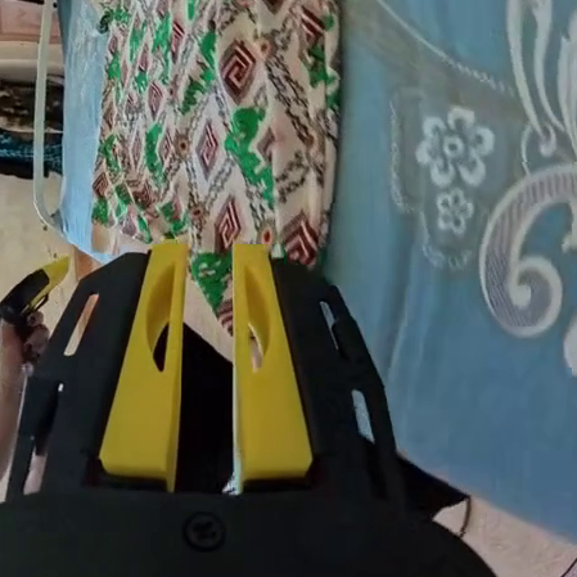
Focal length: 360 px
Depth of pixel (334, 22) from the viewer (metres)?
approximately 0.169 metres
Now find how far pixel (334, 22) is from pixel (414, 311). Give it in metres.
approximately 0.158 metres
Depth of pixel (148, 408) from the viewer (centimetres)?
approximately 6.7 centimetres
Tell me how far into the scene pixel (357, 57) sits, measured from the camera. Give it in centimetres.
approximately 17.0 centimetres
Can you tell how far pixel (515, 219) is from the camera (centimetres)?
approximately 13.0 centimetres
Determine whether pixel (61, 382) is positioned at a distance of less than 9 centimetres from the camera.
yes
